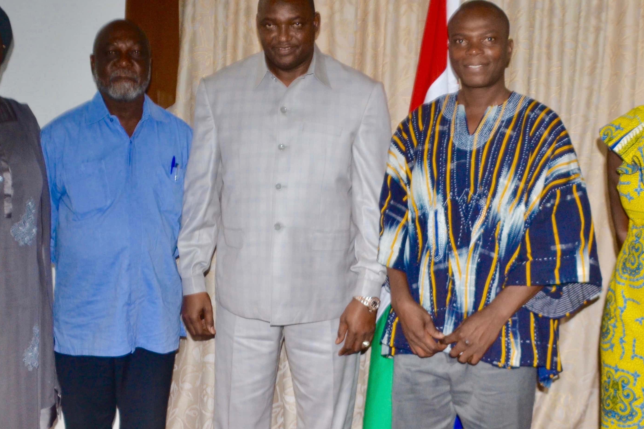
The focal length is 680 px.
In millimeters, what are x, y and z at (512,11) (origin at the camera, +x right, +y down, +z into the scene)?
(784, -839, 2773)

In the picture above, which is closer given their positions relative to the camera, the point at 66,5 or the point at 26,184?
the point at 26,184

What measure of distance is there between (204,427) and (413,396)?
145 cm

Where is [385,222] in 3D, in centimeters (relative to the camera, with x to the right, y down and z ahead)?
(19, 2, 200)

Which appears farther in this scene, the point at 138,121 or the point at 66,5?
the point at 66,5

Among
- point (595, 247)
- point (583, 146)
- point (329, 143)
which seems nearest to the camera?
point (595, 247)

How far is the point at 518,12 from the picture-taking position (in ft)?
9.06

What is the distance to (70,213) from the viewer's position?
2.28 meters

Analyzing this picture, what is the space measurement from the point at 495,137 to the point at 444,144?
147 millimetres

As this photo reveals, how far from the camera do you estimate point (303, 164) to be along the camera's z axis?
217 cm

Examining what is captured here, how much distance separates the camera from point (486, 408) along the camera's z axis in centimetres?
179

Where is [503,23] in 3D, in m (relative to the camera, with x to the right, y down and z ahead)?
(0.50, -0.53, 1.86)

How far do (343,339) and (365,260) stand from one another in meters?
0.27

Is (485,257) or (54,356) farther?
(54,356)

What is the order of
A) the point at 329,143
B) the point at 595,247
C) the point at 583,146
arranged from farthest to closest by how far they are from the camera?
the point at 583,146, the point at 329,143, the point at 595,247

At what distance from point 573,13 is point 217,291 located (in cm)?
180

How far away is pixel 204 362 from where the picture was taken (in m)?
3.04

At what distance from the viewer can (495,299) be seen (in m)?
1.77

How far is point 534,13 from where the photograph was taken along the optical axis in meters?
2.75

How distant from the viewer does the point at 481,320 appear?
175 centimetres

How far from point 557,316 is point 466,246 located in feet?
1.00

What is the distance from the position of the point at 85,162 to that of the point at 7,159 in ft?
0.76

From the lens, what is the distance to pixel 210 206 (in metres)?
2.29
